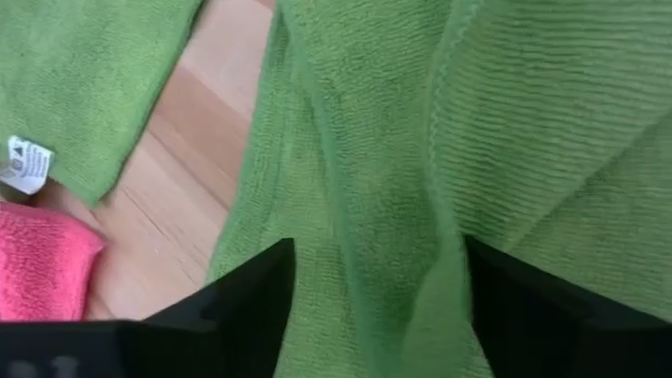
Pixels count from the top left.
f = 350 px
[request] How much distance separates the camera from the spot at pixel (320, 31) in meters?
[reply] 0.125 metres.
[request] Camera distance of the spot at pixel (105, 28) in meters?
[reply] 0.171 metres.
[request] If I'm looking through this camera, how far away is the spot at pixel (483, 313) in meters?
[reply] 0.086 metres.
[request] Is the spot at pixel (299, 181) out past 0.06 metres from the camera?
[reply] Yep.
